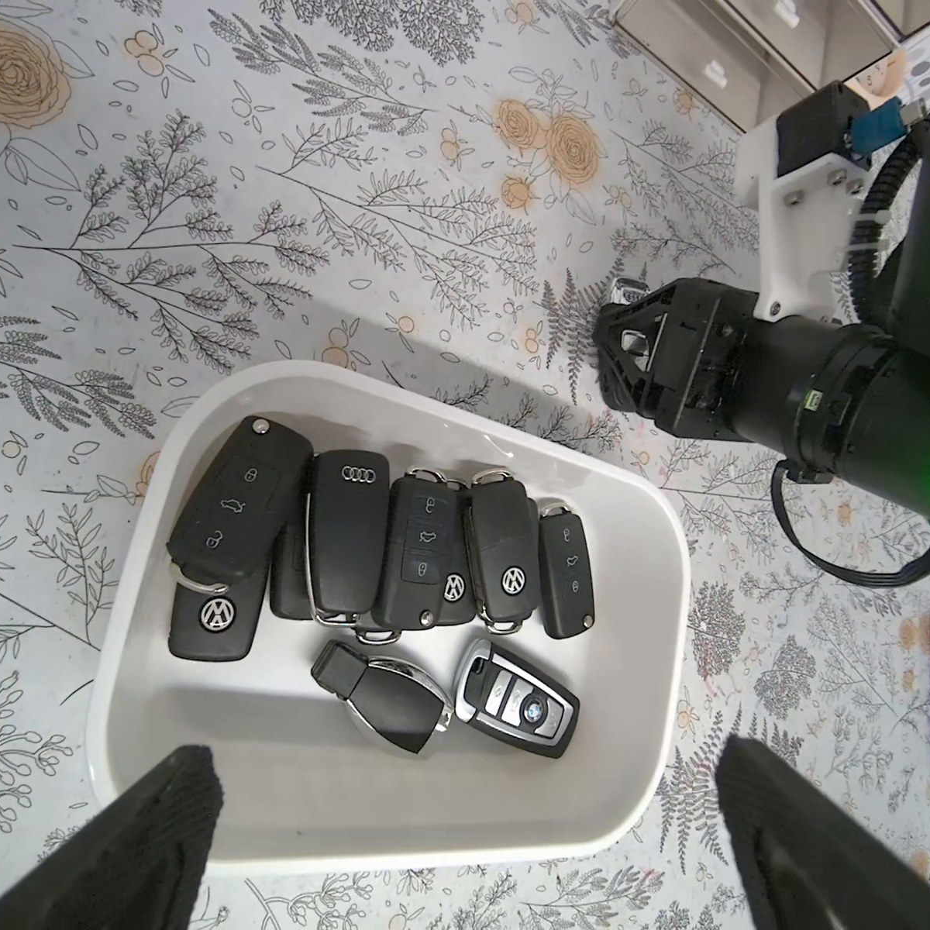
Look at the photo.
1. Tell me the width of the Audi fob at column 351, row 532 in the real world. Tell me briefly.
About 34 millimeters.
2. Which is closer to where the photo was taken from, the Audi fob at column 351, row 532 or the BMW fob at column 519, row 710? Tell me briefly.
The Audi fob, it seems.
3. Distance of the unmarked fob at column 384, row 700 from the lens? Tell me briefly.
Looks like 248 millimeters.
